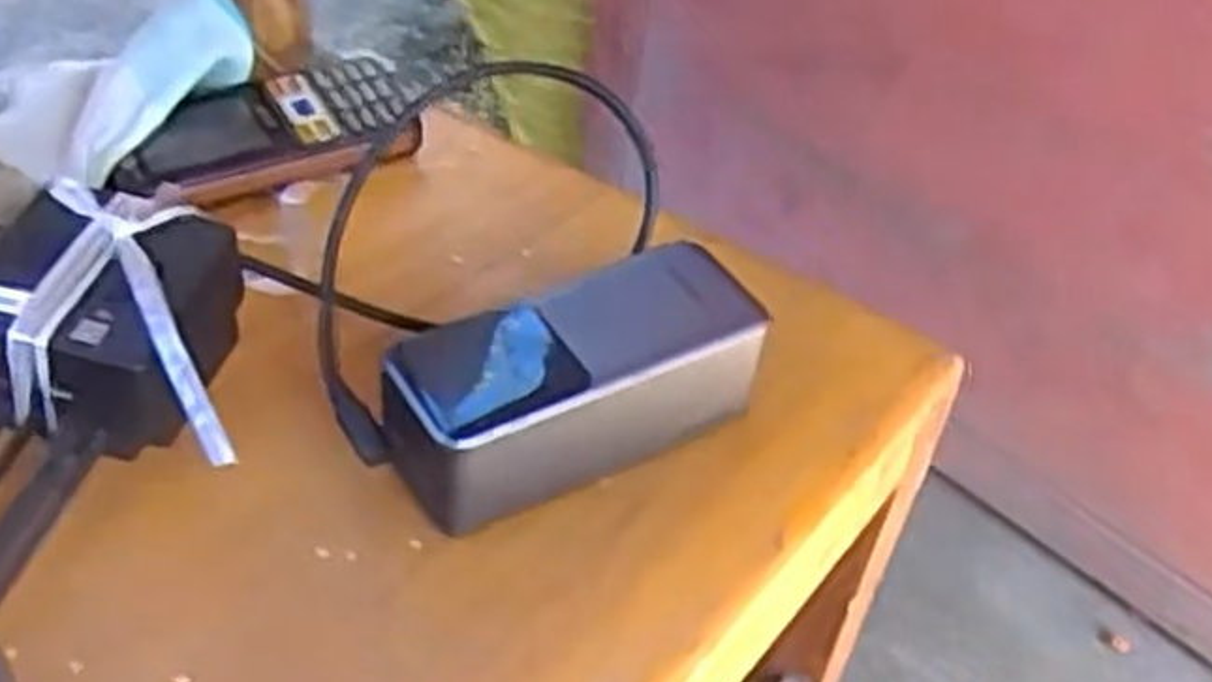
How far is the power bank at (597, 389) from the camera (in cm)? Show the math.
Edges: (387, 455), (758, 302)
Real span across the view ≈ 14.0 cm
Span in the image = √((758 - 387)² + (455 - 302)²) = 401 px
Focal length ≈ 1370 px
Depth = focal length × real span / span in the image = 1370 × 14.0 / 401 = 47.8 cm
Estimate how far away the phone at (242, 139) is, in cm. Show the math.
Edges: (109, 180), (410, 91)
Real span across the view ≈ 13.3 cm
Span in the image = √((410 - 109)² + (180 - 91)²) = 314 px
Depth = focal length × real span / span in the image = 1370 × 13.3 / 314 = 58.0 cm
